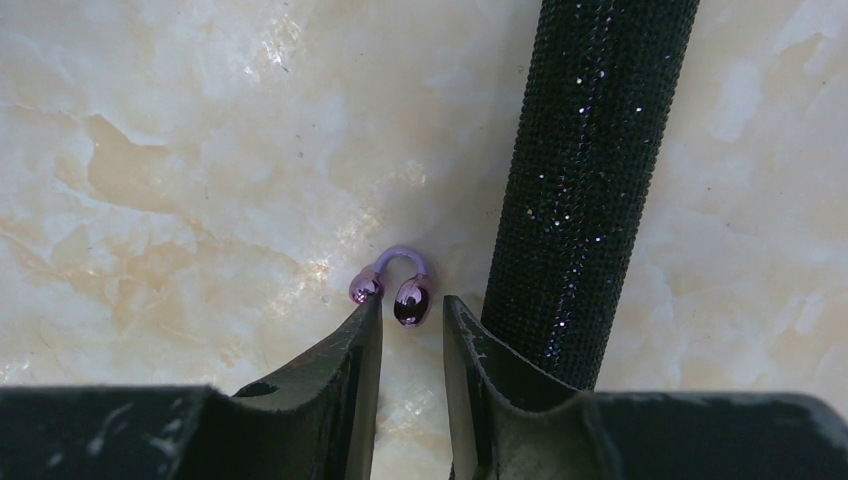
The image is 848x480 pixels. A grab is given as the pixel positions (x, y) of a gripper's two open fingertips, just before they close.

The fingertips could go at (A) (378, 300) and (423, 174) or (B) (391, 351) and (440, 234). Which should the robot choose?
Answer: B

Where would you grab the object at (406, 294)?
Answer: [[342, 296], [488, 291]]

